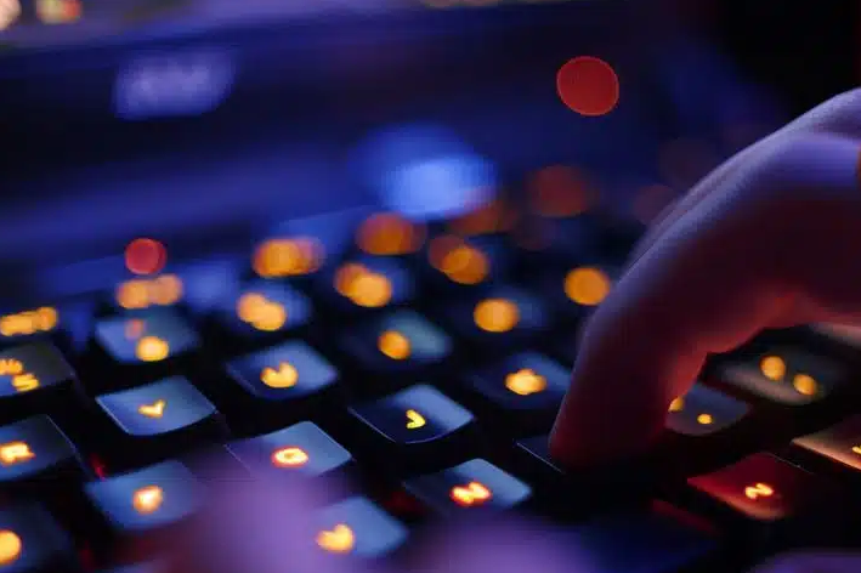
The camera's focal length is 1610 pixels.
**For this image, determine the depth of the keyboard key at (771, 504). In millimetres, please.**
It's about 175 millimetres away.

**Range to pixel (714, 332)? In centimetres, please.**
Roughly 19.5 centimetres.

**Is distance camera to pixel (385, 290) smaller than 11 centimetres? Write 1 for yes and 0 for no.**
0

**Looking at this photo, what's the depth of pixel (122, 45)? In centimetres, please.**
24.3 centimetres.

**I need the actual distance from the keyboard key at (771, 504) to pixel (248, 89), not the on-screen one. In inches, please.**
Close to 4.8 inches.

